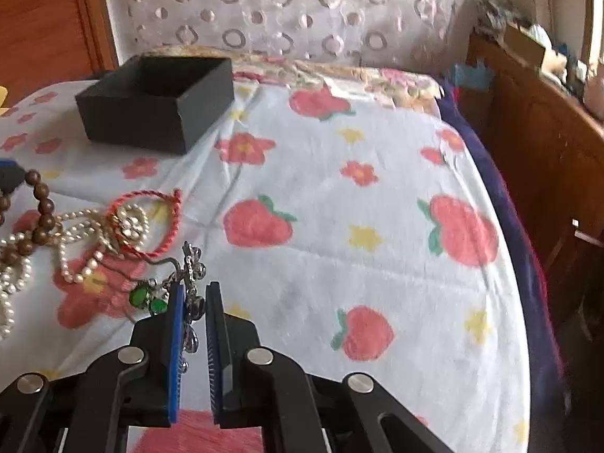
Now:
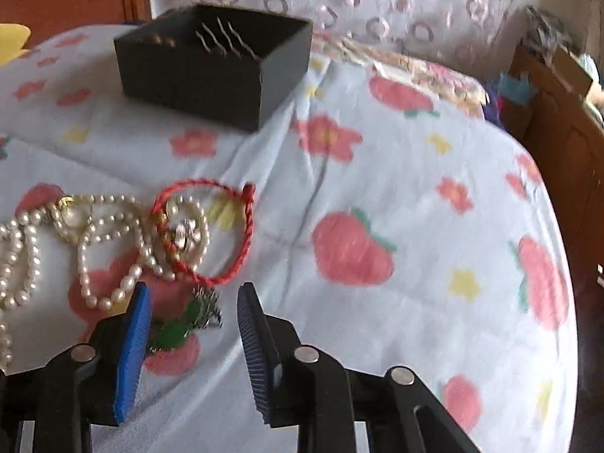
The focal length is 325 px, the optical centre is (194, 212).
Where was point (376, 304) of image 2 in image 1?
[276, 258]
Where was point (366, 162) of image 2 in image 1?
[276, 161]
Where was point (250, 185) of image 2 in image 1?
[177, 190]
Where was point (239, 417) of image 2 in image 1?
hidden
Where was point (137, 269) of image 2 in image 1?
[99, 254]
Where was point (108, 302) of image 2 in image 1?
[80, 277]
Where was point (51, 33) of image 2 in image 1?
[25, 91]
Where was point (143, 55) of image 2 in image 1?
[99, 107]
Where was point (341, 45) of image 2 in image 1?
[296, 69]
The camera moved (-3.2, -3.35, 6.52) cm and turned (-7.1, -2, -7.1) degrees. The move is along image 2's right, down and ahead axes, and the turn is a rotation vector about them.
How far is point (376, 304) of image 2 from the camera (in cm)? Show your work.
Match in image 1: (276, 258)
Lens distortion: too large to triangulate
Estimated depth ≈ 13.5 cm
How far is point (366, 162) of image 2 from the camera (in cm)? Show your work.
Match in image 1: (276, 161)
Lens distortion: too large to triangulate
Estimated depth ≈ 20.1 cm
